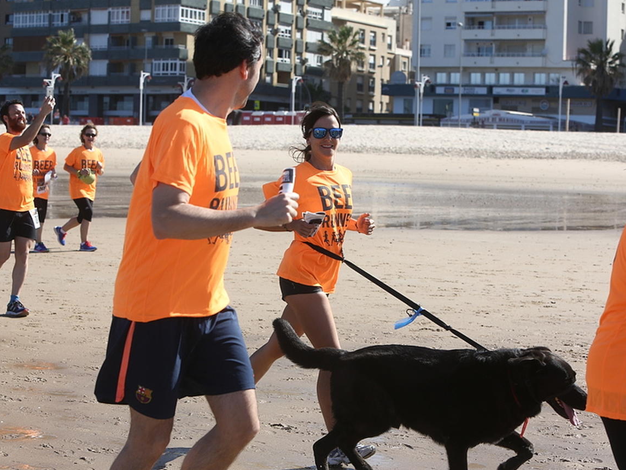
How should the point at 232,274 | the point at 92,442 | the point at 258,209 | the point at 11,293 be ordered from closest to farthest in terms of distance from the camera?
the point at 258,209 → the point at 92,442 → the point at 11,293 → the point at 232,274

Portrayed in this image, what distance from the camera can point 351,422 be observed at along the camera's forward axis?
445 centimetres

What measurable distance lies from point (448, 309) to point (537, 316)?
0.83m

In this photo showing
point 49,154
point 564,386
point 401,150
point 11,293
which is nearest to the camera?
point 564,386

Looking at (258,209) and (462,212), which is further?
(462,212)

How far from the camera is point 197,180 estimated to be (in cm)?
330

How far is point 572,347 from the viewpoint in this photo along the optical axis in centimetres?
739

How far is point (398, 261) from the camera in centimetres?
1219

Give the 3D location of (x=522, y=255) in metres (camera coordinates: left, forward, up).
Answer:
(-2.88, 13.04, -0.28)

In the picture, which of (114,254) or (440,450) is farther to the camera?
(114,254)

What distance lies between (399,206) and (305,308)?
1551cm

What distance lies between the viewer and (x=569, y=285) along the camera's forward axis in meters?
10.5

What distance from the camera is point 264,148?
130 ft

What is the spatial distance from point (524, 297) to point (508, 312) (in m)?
0.90

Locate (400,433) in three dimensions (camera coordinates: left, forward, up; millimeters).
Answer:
(-506, 5511, -1146)

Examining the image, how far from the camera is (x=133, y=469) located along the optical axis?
334cm

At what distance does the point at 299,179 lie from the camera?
5.43m

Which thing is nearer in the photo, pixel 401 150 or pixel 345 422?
pixel 345 422

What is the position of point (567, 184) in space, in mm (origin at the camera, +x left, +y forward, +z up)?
(-7586, 28342, 1498)

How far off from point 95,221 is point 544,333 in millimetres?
10671

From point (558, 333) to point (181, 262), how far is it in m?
5.26

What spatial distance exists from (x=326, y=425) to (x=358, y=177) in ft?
80.3

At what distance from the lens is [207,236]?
3197 mm
